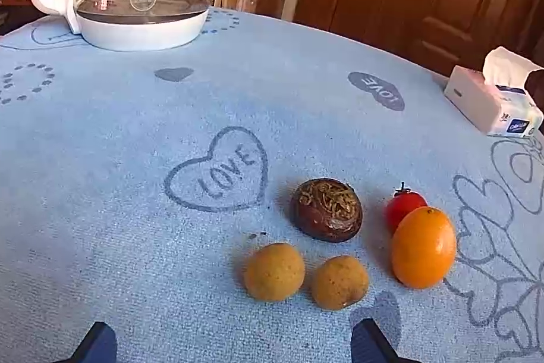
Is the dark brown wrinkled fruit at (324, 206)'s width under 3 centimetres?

no

